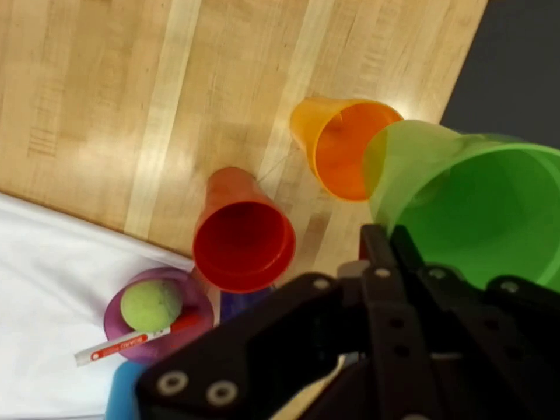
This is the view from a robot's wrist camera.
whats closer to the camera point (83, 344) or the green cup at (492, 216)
Going with the green cup at (492, 216).
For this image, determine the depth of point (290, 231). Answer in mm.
387 millimeters.
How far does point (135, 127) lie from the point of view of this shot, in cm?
I'd estimate 47 centimeters.
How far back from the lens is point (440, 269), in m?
Somewhere near 0.13 meters.
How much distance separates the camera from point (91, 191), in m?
0.48 meters, roughly.
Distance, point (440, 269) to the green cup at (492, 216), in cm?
Close to 12 centimeters.
